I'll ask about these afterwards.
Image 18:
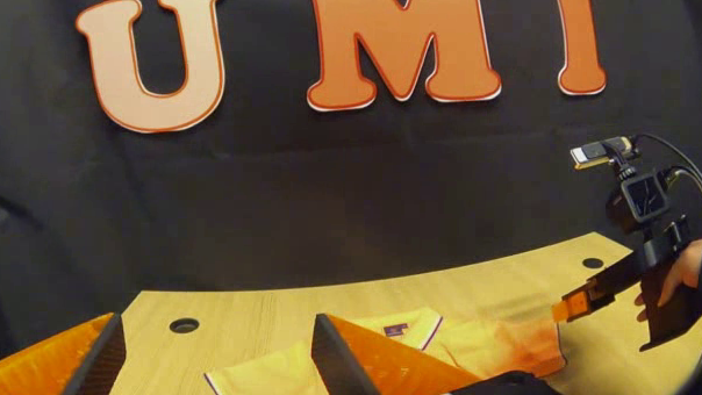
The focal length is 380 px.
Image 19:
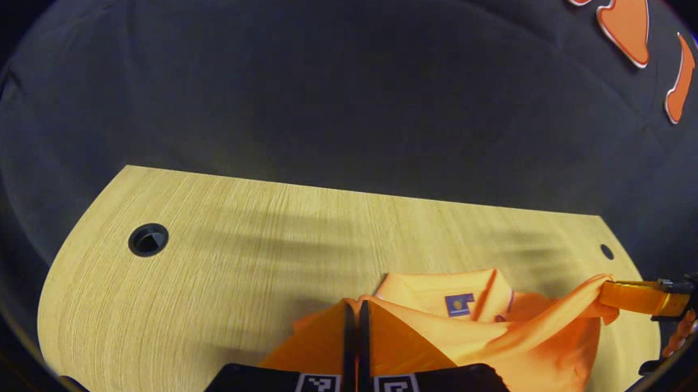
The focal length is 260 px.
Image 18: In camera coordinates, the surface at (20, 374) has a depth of 67 millimeters.
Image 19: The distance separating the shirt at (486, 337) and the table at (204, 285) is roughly 274 millimeters.
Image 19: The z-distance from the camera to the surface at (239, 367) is 63 millimeters.
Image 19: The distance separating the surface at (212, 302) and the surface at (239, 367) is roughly 166 millimeters.
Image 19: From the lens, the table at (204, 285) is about 208 millimeters away.
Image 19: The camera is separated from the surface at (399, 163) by 320 millimeters.
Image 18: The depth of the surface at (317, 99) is 599 millimeters.
